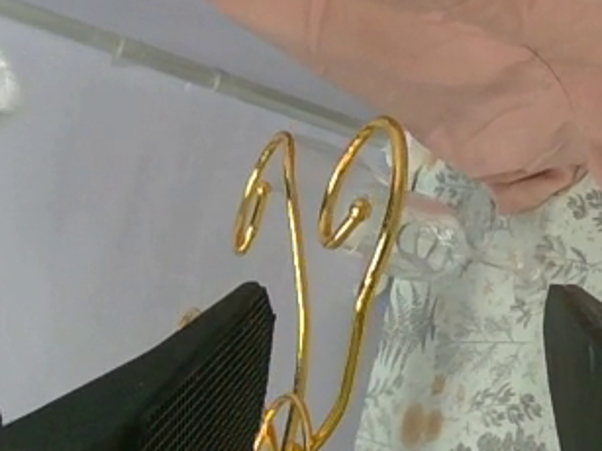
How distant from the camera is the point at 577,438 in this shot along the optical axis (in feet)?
0.393

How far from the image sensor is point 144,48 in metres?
0.886

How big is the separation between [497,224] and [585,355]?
70.2cm

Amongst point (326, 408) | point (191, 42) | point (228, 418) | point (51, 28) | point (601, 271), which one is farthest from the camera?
point (326, 408)

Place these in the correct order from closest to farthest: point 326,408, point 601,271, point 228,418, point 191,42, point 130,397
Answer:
point 130,397, point 228,418, point 601,271, point 191,42, point 326,408

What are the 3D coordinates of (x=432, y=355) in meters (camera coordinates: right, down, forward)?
(0.134, 0.130, 0.844)

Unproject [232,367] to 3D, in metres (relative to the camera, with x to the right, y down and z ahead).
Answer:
(-0.009, 0.020, 0.123)

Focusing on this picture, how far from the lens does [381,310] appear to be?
3.222 ft

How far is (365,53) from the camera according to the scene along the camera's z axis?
65.2cm

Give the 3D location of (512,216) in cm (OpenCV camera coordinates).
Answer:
(19.8, -0.8, 77.3)

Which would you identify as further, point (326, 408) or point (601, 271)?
point (326, 408)

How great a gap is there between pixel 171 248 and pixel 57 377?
17.1 cm

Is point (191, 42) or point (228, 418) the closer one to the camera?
point (228, 418)

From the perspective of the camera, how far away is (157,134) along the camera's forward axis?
3.052 ft

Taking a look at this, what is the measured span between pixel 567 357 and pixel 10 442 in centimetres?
7.9

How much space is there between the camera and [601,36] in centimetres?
46.0

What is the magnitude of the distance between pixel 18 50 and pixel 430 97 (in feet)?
1.465

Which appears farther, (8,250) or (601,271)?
(8,250)

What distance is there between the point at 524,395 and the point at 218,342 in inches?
24.13

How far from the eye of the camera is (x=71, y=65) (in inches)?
35.59

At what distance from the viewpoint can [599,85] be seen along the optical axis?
21.74 inches

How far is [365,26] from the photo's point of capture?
634 millimetres

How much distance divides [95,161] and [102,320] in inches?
6.46
